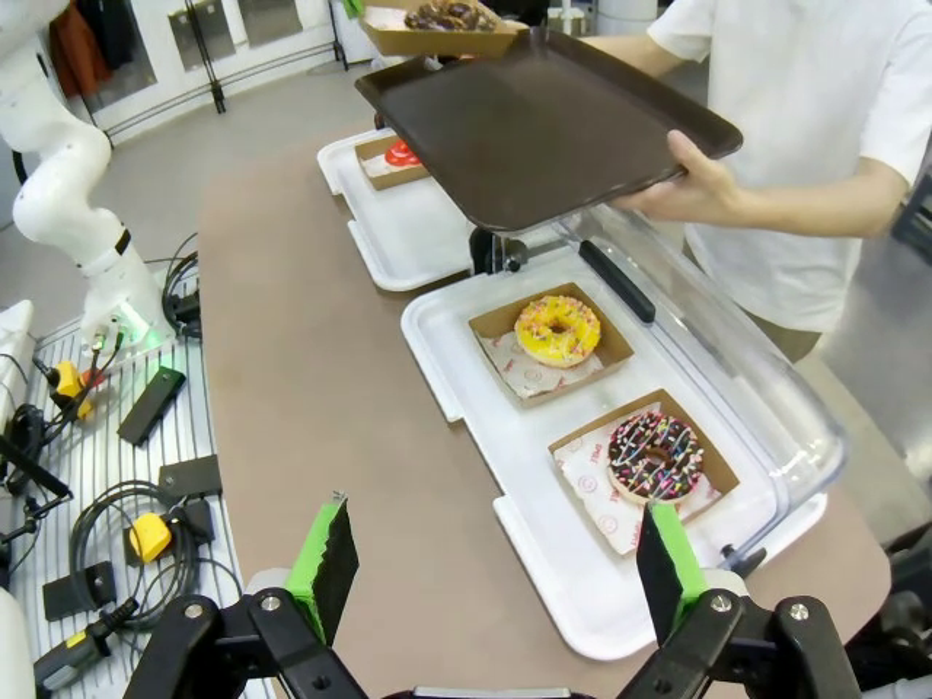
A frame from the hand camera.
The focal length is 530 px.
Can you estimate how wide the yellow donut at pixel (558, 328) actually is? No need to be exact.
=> 90 mm
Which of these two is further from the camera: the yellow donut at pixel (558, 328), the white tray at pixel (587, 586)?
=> The yellow donut
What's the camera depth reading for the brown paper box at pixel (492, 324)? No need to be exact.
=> 608 mm
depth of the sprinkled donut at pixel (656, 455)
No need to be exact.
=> 464 mm
